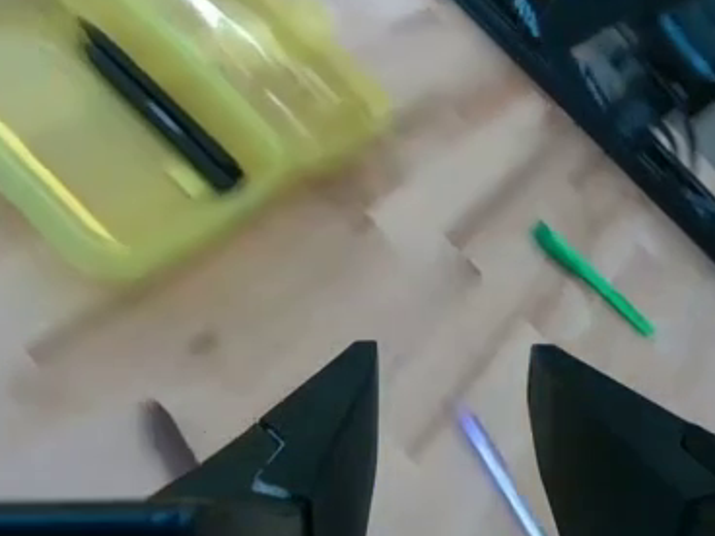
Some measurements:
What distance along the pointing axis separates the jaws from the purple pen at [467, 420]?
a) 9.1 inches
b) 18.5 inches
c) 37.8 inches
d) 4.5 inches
a)
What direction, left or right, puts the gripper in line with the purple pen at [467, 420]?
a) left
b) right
b)
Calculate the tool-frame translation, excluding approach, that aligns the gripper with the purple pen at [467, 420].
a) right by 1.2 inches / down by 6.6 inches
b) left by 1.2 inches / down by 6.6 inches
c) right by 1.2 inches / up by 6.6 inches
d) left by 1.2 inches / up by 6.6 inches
a)
